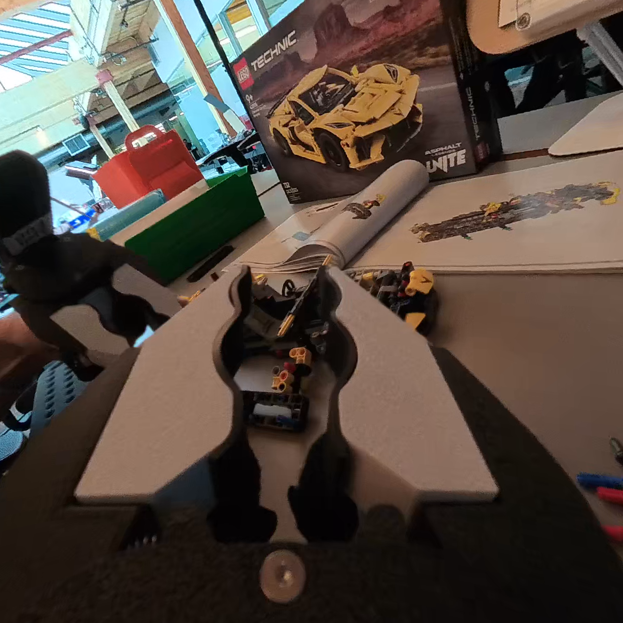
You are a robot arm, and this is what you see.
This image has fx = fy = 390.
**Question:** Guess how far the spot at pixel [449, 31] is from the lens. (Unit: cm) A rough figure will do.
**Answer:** 41 cm.

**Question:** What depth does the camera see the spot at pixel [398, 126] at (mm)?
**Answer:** 509 mm.

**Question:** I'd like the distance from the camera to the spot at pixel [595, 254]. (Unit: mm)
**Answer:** 271 mm.

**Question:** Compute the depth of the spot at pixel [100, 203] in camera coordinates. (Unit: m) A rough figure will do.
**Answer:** 3.79 m.

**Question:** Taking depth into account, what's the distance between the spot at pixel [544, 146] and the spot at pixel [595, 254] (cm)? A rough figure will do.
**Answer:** 25 cm.

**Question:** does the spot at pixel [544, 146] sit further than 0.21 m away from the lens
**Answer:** Yes.

